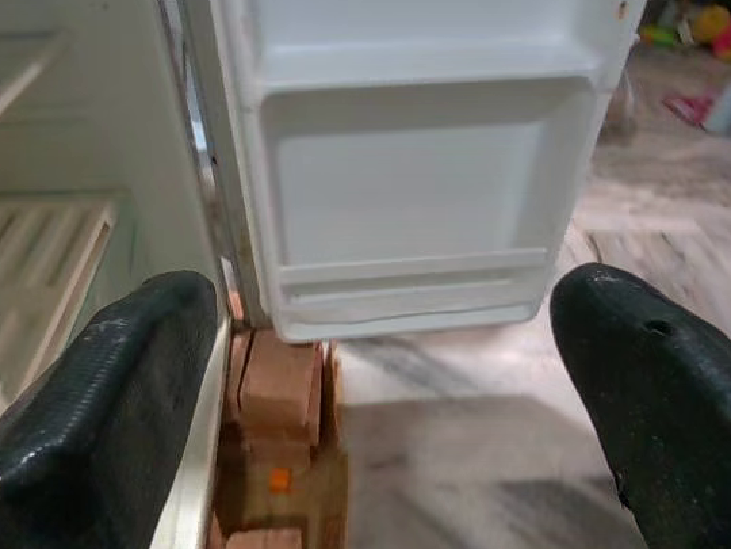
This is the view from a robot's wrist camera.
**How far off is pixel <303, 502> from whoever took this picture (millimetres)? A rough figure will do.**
841mm

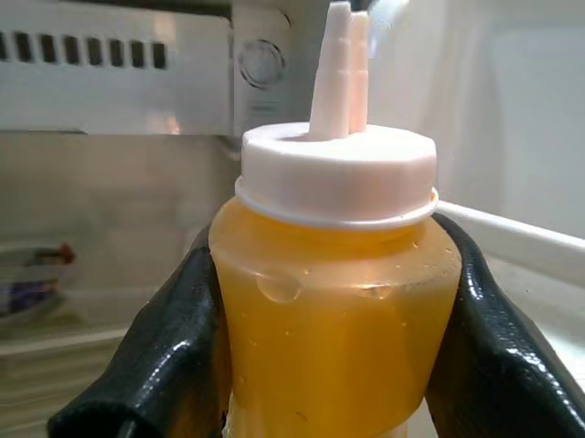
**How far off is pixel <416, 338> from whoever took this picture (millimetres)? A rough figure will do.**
62mm

